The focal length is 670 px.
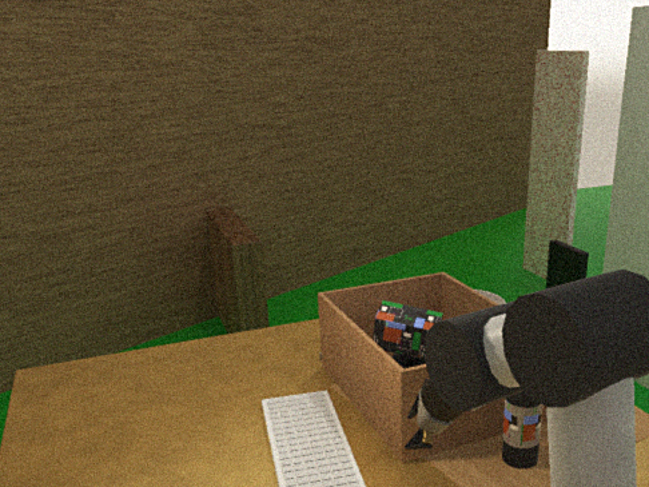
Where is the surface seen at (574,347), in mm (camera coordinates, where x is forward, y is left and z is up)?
(544, -212, -88)

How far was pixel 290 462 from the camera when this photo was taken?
42.48 inches

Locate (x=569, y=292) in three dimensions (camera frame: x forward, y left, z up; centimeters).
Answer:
(57.3, -21.7, -4.3)

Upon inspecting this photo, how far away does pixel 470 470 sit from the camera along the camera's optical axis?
104.8cm

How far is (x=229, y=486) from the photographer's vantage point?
3.464 ft

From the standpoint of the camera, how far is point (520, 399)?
39.72 inches

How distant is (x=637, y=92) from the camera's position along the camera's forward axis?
265.2 cm

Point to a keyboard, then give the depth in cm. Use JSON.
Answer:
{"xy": [310, 454], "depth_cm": 109.9}

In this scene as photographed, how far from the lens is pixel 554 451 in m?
0.61

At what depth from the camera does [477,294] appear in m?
1.35

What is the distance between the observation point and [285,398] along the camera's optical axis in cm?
128.6

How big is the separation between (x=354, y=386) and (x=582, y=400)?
2.342ft

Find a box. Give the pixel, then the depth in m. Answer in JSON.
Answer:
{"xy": [403, 328], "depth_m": 1.234}
